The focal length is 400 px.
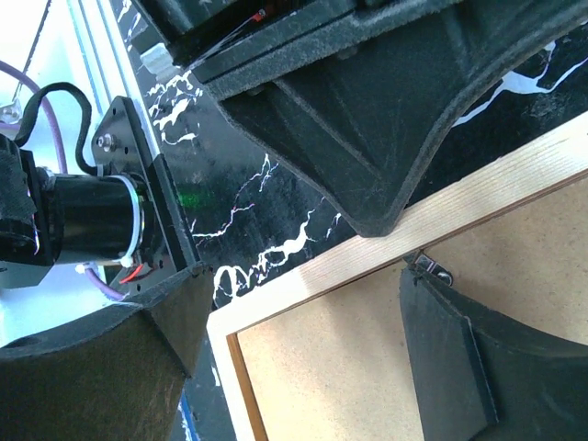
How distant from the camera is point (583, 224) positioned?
0.368ft

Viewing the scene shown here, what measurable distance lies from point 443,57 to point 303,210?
0.128 metres

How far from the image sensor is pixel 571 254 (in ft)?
0.375

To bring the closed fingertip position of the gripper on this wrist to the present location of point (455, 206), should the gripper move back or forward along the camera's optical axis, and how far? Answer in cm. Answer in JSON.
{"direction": "back", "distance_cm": 1.9}

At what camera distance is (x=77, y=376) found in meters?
0.069

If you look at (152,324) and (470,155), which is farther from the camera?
(470,155)

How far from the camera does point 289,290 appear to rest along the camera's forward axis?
0.603 ft

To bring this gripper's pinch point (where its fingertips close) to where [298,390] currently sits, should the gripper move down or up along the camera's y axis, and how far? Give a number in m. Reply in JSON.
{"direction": "down", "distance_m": 0.063}

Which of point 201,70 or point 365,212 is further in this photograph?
point 365,212

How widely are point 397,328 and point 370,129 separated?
0.086 m

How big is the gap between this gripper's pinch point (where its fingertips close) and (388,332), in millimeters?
44

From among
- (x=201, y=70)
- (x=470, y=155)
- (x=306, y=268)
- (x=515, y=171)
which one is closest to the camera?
(x=201, y=70)

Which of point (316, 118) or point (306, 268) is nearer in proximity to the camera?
point (316, 118)

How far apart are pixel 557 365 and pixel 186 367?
0.102m

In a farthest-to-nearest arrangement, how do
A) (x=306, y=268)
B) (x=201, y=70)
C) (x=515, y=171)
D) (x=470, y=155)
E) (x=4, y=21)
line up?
(x=4, y=21), (x=306, y=268), (x=470, y=155), (x=515, y=171), (x=201, y=70)

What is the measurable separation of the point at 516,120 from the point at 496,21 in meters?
0.078

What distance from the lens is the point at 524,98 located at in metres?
0.132

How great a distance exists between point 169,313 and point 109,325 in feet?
0.074

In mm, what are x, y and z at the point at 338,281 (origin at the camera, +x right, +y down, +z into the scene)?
(19, 25, 164)

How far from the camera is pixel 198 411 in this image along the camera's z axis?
0.897 ft

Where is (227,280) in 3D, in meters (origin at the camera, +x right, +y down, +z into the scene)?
(-0.040, 0.037, 0.247)

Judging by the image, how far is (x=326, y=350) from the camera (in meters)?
0.179

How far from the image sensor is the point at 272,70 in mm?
86

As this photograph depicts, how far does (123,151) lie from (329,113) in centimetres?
26.5

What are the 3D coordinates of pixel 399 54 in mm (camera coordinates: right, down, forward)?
(23, -36, 86)

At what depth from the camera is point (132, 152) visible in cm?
31.2

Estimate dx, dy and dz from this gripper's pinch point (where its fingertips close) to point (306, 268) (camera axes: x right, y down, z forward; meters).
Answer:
(0.002, 0.002, 0.027)
